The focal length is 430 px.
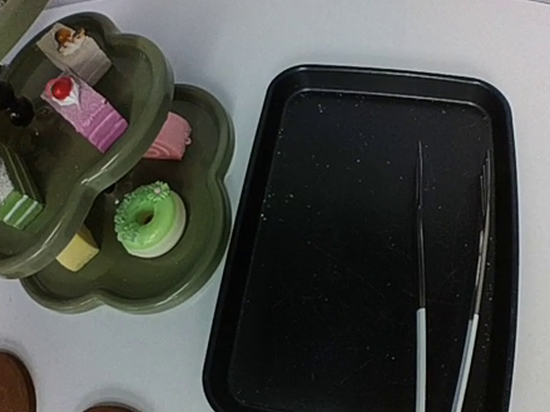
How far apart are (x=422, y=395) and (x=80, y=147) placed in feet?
1.02

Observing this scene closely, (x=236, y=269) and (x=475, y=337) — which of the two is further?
(x=236, y=269)

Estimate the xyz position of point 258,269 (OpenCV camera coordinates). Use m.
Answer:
(-0.014, 0.056, 0.373)

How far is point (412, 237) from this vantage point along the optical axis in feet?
1.18

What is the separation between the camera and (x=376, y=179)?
0.39 metres

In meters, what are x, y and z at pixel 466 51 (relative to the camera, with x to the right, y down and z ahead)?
(0.213, -0.175, 0.430)

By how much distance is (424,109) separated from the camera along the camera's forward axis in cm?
40.8

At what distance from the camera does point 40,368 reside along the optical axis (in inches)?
14.63

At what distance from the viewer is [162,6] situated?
1.815 feet

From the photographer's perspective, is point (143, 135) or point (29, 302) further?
point (29, 302)

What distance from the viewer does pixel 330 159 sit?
404 mm

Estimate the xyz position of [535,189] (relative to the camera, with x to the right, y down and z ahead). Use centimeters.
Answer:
(24.3, -1.8, 35.3)

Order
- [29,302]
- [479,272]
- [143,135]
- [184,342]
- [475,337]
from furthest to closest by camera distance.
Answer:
[29,302]
[184,342]
[479,272]
[475,337]
[143,135]

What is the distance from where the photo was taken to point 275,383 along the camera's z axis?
0.33 meters

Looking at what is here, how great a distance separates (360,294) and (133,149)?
0.21 m

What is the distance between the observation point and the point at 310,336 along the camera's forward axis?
1.118 ft

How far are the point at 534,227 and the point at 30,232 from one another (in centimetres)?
41.3

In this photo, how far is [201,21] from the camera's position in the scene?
1.709 feet

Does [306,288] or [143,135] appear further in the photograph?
[306,288]

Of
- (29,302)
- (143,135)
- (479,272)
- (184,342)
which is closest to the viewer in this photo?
(143,135)

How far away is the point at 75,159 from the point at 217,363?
0.633 ft

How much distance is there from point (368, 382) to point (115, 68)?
0.32m

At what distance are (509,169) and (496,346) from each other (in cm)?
15.5
